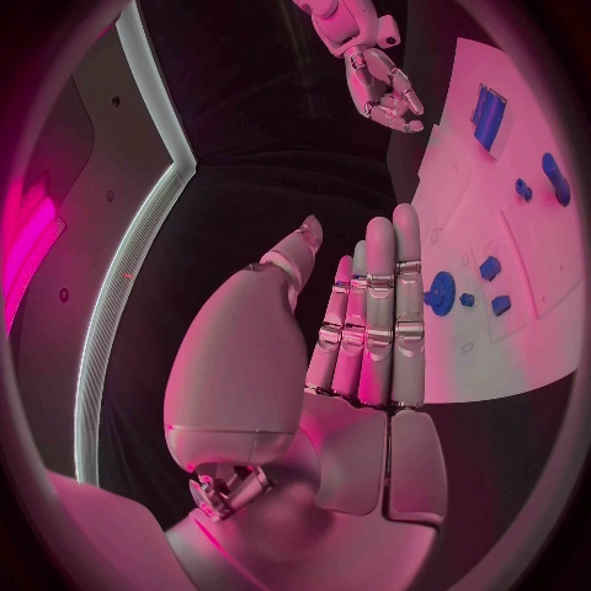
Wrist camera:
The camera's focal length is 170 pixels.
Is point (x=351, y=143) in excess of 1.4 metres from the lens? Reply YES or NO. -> NO
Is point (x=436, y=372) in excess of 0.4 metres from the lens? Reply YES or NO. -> NO
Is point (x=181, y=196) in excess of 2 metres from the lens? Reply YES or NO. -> NO
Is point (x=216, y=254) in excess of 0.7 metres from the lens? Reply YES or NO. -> YES
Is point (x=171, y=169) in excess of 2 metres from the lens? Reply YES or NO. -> NO
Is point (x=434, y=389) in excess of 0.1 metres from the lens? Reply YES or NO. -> YES
